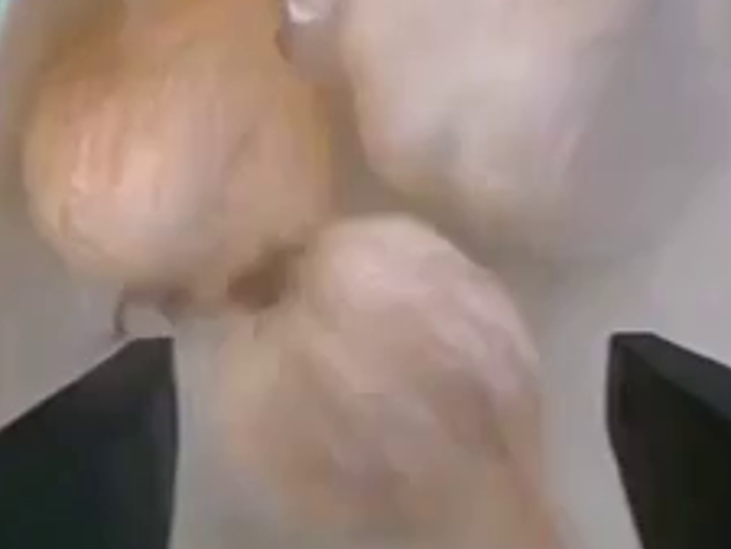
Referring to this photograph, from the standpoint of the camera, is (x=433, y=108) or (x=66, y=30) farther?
(x=66, y=30)

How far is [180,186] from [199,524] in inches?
3.33

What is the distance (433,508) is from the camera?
14.6 centimetres

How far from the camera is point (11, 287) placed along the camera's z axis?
0.184 metres

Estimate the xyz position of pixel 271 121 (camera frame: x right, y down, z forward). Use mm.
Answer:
(-13, -20, 137)

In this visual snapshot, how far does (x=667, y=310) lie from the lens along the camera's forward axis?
7.38 inches

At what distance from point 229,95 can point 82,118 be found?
0.79 inches

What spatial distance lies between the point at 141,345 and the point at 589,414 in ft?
0.363

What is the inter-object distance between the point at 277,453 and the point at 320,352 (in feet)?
0.051

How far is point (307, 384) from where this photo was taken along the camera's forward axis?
0.137m

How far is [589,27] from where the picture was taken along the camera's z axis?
0.124 meters

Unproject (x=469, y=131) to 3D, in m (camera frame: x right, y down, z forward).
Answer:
(0.012, -0.017, 0.128)

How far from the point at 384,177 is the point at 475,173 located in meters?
0.014

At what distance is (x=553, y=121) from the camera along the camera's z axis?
0.415 ft

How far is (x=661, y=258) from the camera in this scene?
185mm

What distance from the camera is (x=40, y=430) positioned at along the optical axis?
3.14 inches

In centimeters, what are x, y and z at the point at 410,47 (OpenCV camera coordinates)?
(0.5, -2.8, 12.9)

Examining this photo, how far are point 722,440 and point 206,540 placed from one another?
5.07 inches

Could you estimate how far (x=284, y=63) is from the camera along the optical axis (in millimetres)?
142
